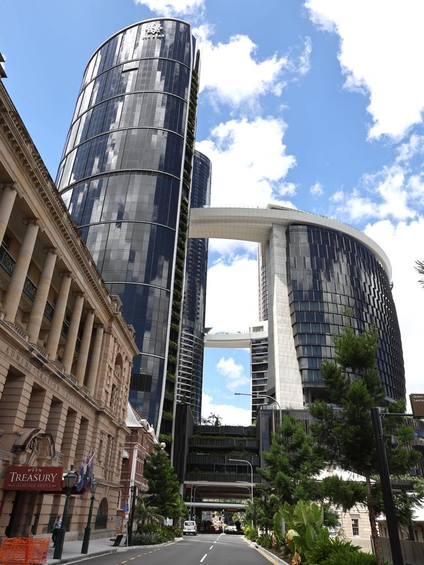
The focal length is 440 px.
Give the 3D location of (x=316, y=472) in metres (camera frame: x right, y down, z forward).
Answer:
(9.37, 17.12, 39.62)

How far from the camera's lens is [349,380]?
22.1 metres

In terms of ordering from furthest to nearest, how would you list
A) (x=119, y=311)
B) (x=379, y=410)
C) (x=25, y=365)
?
1. (x=119, y=311)
2. (x=25, y=365)
3. (x=379, y=410)

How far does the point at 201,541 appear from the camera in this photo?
47.1 metres

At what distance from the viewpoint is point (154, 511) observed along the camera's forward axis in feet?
145

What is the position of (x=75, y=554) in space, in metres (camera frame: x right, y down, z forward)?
(-7.06, 14.07, 22.73)

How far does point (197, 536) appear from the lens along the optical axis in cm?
6594

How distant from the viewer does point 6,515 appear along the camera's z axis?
2428cm

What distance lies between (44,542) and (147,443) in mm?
52014

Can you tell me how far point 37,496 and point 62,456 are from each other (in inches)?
190

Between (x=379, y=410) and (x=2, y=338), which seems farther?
(x=2, y=338)

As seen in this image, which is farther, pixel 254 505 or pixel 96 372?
pixel 254 505

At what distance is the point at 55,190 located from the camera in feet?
98.2

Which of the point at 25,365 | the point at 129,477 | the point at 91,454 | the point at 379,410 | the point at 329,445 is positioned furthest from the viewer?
the point at 129,477

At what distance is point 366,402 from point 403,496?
4.09m

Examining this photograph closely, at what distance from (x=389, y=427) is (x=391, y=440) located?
602cm

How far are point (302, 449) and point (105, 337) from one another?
22083 millimetres

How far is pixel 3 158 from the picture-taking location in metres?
24.0

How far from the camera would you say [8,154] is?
80.5 feet

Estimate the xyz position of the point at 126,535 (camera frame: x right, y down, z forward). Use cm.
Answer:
(-711, 2102, 3650)

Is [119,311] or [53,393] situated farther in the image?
[119,311]

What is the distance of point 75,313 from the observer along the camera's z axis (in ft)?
123

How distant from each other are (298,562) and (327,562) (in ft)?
16.4
